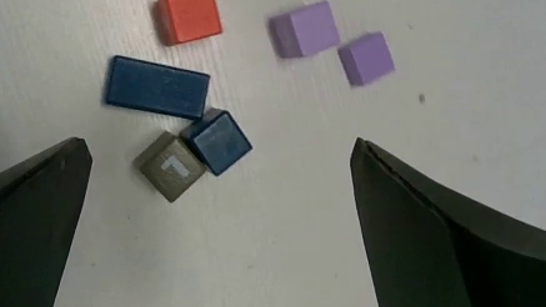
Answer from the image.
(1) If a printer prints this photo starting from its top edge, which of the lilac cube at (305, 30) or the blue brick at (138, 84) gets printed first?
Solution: the lilac cube
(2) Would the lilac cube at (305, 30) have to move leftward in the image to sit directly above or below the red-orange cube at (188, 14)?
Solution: yes
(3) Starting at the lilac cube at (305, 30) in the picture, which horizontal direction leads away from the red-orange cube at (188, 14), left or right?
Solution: right
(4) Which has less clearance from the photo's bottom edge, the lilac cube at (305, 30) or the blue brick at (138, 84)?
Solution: the blue brick
